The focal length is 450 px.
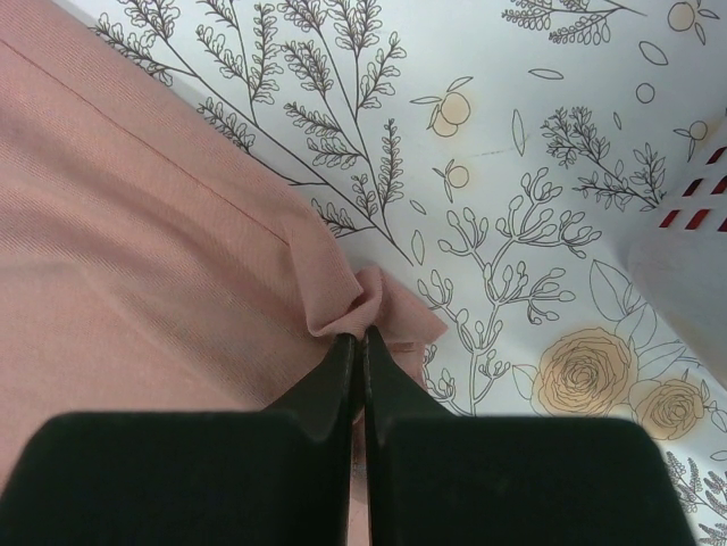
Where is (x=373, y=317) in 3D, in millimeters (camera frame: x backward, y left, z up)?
(-143, -3, -13)

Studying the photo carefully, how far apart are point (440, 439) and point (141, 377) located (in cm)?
14.1

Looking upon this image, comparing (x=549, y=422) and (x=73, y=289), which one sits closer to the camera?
(x=549, y=422)

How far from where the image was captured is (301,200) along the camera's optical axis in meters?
0.14

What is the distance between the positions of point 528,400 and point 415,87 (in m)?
0.12

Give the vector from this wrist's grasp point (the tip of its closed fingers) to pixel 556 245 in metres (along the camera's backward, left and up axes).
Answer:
(-0.001, -0.066, 0.030)

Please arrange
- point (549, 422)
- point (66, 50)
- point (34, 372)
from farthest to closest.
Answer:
point (34, 372) → point (66, 50) → point (549, 422)

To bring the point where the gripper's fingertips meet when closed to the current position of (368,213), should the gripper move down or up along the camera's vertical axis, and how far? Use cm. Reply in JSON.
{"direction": "up", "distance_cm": 4.0}

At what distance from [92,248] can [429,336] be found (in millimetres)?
110

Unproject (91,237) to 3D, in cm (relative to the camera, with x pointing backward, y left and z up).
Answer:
(-13.4, 8.3, 1.2)

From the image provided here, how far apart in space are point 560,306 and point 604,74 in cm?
7.6

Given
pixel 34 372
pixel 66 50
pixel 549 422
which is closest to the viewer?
pixel 549 422

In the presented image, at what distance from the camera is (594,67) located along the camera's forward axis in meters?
0.14

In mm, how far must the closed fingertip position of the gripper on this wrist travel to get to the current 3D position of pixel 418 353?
22

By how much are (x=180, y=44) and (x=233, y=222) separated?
5.2cm

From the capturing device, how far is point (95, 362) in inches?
5.72

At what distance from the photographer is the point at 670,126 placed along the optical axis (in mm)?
142

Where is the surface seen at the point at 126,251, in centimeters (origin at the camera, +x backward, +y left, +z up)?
(-13.6, 7.3, 0.8)

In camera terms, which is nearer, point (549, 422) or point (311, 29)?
point (549, 422)

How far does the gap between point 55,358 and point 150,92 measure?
0.09 metres

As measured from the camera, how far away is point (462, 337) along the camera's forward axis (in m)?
0.16

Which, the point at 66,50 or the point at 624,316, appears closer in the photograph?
the point at 66,50

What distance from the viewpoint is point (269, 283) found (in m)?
0.14

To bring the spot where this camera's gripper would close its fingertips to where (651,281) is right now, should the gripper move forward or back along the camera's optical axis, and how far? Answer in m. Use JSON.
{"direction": "back", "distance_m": 0.018}

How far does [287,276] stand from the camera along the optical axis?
0.14m

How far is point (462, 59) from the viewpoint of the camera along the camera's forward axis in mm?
132

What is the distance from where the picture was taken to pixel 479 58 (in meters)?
0.13
